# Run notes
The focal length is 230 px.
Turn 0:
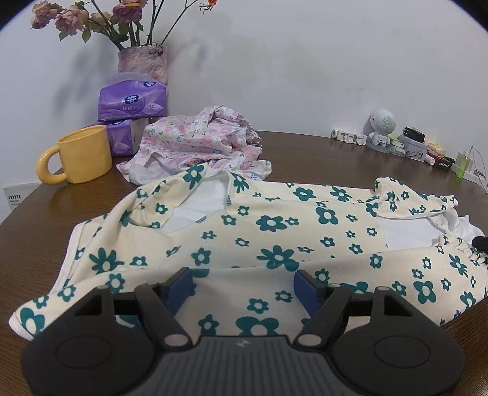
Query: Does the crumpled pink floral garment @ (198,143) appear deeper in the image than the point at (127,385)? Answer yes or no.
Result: Yes
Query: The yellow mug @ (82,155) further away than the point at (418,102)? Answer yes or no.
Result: No
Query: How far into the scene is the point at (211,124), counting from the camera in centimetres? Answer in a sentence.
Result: In camera coordinates, the point at (211,124) has a depth of 38.0 cm.
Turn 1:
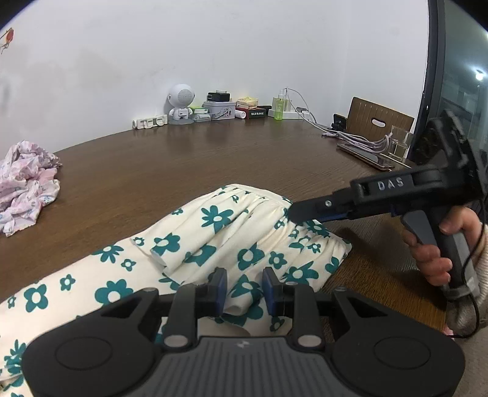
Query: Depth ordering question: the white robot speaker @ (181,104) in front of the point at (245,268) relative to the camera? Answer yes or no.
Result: No
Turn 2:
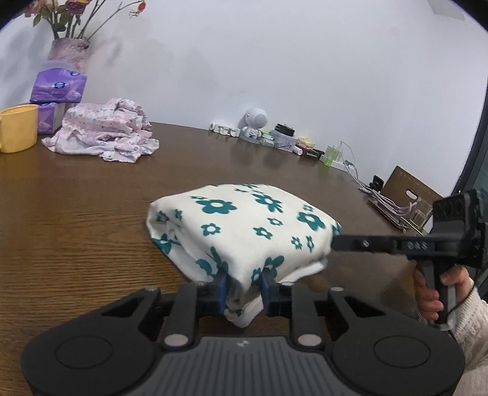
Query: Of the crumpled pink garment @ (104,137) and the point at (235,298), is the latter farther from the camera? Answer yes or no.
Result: No
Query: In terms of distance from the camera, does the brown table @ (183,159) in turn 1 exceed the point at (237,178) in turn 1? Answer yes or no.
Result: Yes
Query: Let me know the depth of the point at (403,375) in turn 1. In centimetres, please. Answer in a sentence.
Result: Looking through the camera, the point at (403,375) in turn 1 is about 3.7 cm away.
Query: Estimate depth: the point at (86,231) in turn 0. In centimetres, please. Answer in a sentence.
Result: The depth at the point at (86,231) in turn 0 is 18.9 cm.
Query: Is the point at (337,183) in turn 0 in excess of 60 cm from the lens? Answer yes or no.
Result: No
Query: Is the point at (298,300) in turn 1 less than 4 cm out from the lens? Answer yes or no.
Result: No
